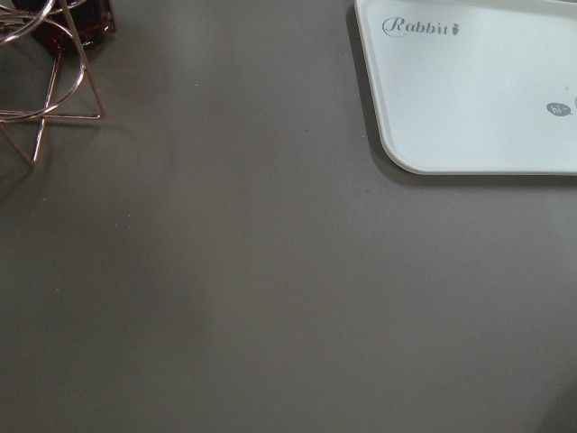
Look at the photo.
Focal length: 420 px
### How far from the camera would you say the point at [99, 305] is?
Approx. 27.7 cm.

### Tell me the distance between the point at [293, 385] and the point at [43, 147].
Approx. 24.9 cm.

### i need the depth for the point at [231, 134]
Approx. 34.3 cm.

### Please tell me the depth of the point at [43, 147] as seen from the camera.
Approx. 31.1 cm.

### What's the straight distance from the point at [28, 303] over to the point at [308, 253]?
Approx. 19.1 cm.

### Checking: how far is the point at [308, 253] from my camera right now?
Approx. 31.6 cm.

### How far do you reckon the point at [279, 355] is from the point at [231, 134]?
Approx. 17.7 cm.

